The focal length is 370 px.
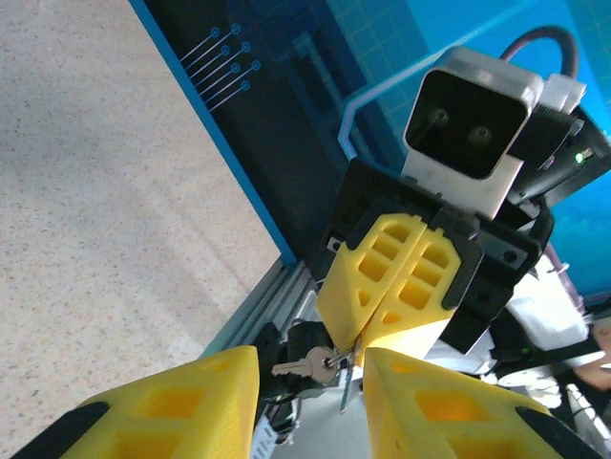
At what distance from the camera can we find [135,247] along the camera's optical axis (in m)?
0.458

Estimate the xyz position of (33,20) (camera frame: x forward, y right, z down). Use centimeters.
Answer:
(46.6, -34.4, -26.3)

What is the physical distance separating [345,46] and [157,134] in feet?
1.156

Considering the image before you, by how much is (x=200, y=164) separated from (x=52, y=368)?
0.398 meters

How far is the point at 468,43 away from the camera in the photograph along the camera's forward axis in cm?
59.1

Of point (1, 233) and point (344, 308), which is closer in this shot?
point (344, 308)

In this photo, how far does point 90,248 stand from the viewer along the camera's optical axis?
408 millimetres

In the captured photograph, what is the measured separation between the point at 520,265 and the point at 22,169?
1.477ft

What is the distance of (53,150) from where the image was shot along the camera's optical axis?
41.7 centimetres

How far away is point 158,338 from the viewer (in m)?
0.434

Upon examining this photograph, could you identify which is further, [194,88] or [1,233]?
[194,88]

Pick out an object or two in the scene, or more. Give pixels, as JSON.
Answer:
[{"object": "key", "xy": [302, 364]}]

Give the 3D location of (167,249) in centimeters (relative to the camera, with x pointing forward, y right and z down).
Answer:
(50.2, -18.7, 2.7)

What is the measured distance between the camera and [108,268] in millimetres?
416

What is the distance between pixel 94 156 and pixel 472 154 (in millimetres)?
455

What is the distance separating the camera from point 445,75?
0.145 meters

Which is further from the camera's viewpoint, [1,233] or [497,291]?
[1,233]

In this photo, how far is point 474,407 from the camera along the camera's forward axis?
0.211ft
